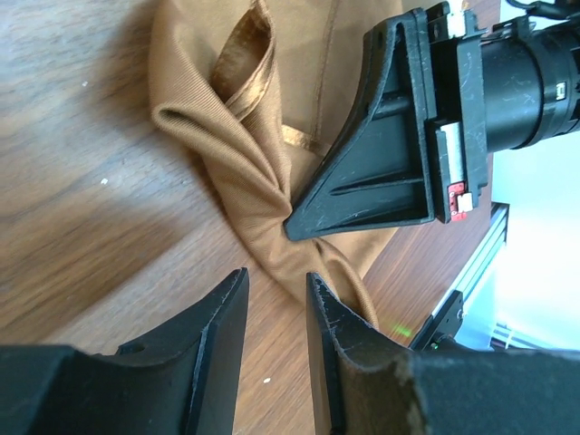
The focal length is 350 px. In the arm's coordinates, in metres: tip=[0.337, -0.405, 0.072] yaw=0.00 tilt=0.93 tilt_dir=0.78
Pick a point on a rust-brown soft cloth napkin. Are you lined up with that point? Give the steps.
Rust-brown soft cloth napkin: pixel (260, 108)
Where the gripper would land if lowered straight down: (205, 248)
Gap right in the image ≈ 0.013 m
Gap up in the image ≈ 0.070 m
Image right, in the arm's axes = (cos(yaw), sin(yaw)) = (cos(0.00), sin(0.00)) = (1.000, 0.000)
Image up, in the arm's axes = (-sin(yaw), cos(yaw)) = (0.000, 1.000)
Move = gap right × image right + gap up × image up = 0.013 × (1.000, 0.000) + 0.070 × (0.000, 1.000) = (0.013, 0.070) m
New position = tip + move = (0.337, -0.405) + (0.013, 0.070) = (0.350, -0.335) m
Distance to move = √(0.013² + 0.070²) = 0.071 m
Lined up (within 0.02 m)? 0.071 ≥ 0.02, so no
